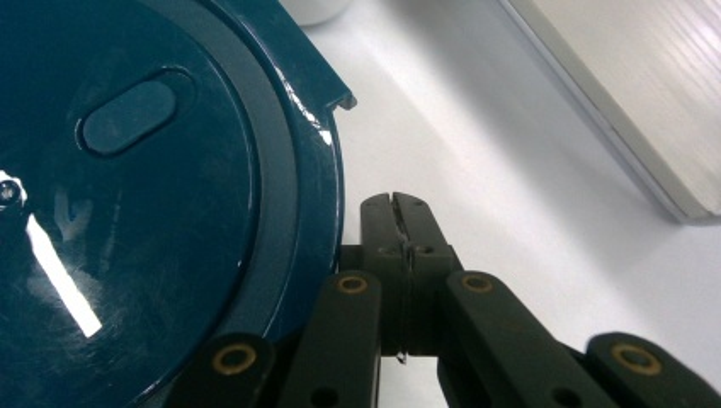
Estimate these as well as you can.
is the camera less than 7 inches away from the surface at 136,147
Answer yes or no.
Yes
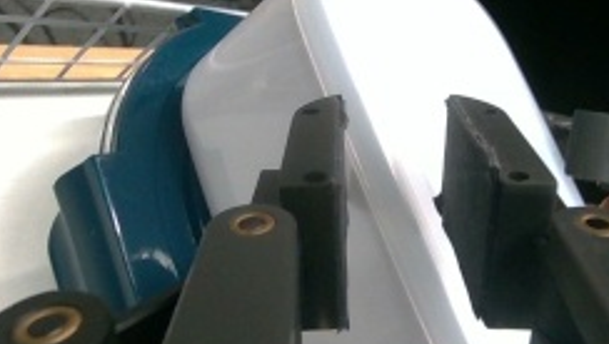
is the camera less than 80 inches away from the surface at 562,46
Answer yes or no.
Yes
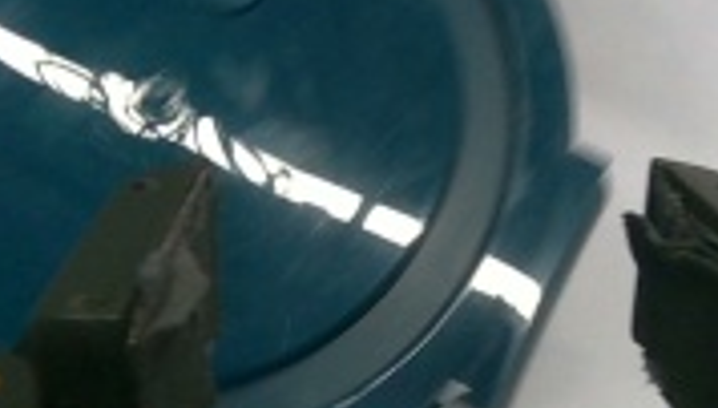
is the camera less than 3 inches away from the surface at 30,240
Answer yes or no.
No
